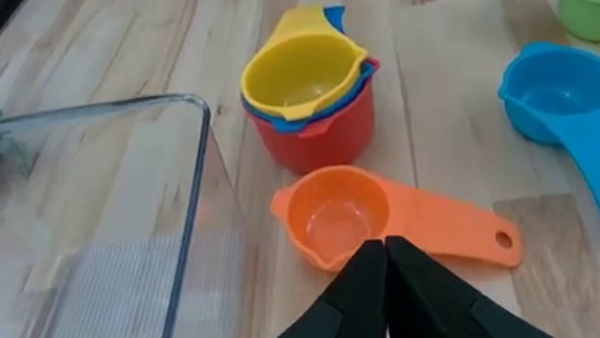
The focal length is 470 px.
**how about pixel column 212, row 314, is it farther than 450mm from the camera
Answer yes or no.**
no

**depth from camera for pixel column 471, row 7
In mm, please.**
395

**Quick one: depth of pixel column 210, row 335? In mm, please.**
257

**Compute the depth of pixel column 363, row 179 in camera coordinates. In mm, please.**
268

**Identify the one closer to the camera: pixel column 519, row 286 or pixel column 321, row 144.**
pixel column 519, row 286

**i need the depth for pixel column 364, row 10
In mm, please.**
428

